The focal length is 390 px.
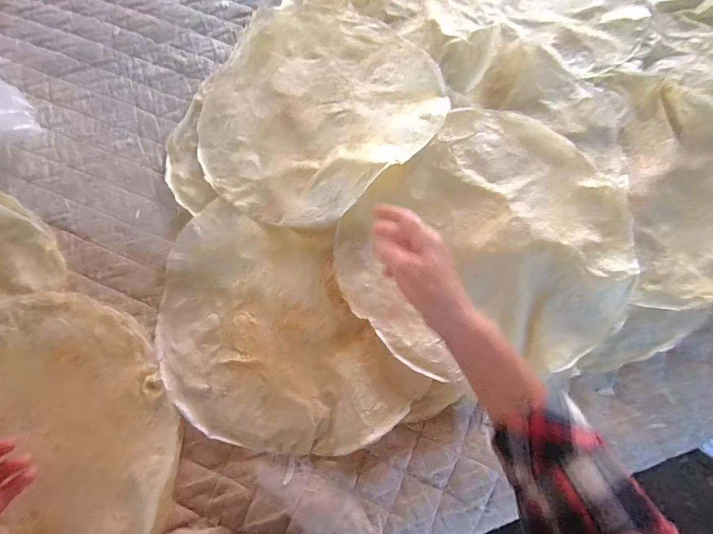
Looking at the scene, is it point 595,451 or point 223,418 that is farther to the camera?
point 223,418

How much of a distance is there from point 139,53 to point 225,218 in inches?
14.08

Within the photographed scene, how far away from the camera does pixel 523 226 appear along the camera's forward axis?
473 mm

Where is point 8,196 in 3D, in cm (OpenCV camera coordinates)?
(-49.1, -10.0, 55.1)

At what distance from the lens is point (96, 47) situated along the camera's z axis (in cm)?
64.5

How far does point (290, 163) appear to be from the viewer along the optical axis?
54.6 centimetres

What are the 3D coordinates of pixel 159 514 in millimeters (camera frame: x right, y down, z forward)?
(-210, 264, 417)

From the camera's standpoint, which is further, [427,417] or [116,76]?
[116,76]

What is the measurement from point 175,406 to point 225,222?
0.24 metres

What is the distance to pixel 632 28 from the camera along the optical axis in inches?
23.20

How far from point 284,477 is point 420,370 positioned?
0.19 metres

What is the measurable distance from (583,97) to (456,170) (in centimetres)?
22.3

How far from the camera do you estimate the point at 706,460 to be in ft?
3.58

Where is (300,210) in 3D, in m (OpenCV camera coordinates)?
(-0.076, -0.077, 0.526)

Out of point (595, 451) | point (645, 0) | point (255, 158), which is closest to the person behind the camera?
point (595, 451)

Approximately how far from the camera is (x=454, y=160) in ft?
1.69

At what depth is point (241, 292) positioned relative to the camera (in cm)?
50.5

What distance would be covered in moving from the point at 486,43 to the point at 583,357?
1.472 ft

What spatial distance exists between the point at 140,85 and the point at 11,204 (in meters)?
0.26

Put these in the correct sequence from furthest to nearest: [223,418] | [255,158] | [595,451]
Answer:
1. [255,158]
2. [223,418]
3. [595,451]

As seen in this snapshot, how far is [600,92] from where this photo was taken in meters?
0.55

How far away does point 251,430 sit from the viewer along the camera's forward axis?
0.45 metres

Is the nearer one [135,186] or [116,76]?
[135,186]
